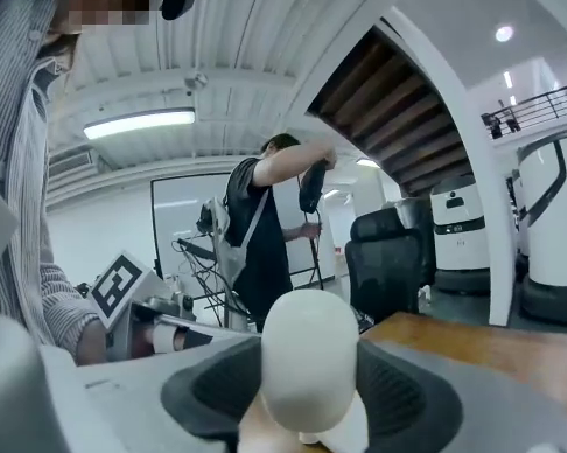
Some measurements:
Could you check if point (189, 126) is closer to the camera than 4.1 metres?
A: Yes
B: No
A: Yes

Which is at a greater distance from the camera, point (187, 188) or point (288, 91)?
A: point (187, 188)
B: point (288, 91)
B: point (288, 91)

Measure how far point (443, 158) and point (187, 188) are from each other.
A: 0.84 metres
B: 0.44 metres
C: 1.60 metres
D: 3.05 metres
D: 3.05 metres

